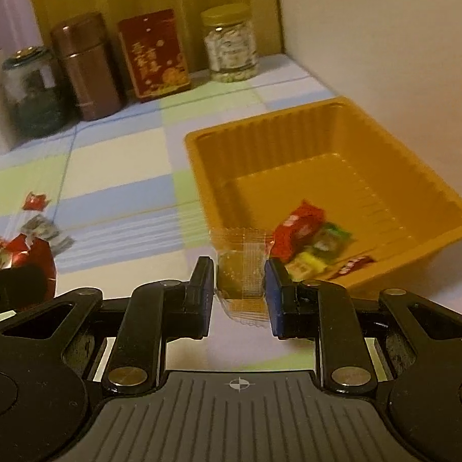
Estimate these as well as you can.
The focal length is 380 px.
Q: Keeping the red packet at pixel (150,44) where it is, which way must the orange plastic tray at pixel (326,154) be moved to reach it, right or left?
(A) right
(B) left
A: B
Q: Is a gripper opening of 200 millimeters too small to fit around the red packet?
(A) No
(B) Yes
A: A
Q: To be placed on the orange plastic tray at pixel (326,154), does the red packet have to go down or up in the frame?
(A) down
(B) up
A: A
